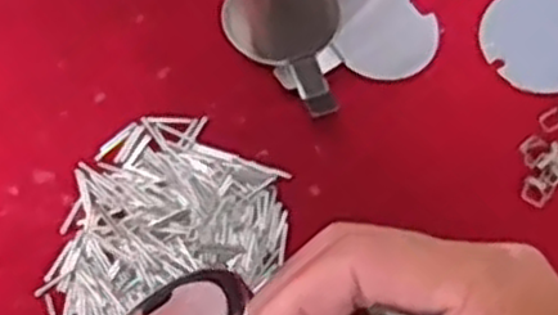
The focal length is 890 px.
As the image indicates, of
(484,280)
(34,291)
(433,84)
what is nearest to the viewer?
(484,280)

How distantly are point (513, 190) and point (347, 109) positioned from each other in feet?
0.275

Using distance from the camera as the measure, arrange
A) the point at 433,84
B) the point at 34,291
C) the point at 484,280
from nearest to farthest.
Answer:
the point at 484,280, the point at 34,291, the point at 433,84

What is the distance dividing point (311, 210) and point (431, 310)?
165mm

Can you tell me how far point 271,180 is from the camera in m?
0.400

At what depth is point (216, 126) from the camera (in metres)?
0.407

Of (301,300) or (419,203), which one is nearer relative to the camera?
(301,300)

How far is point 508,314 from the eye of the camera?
0.234 meters

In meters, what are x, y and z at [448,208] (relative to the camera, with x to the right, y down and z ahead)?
(0.076, 0.023, 0.404)

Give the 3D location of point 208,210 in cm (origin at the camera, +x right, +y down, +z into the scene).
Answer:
(-3.1, 2.3, 38.9)

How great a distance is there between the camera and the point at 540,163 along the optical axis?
412mm

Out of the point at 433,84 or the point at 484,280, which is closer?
the point at 484,280

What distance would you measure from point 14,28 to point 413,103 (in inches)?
7.51

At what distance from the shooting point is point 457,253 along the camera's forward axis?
240 mm

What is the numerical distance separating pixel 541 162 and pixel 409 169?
0.062 m

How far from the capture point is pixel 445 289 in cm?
23.6

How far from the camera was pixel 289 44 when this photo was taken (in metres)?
0.411

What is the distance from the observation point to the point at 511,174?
41.0 centimetres

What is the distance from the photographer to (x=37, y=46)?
41.3 centimetres

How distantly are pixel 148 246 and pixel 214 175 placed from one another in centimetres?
4.3

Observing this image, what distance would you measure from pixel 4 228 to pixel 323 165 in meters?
0.143

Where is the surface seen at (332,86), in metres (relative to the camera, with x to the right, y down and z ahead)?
(0.025, -0.033, 0.411)

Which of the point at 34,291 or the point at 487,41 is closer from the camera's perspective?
the point at 34,291
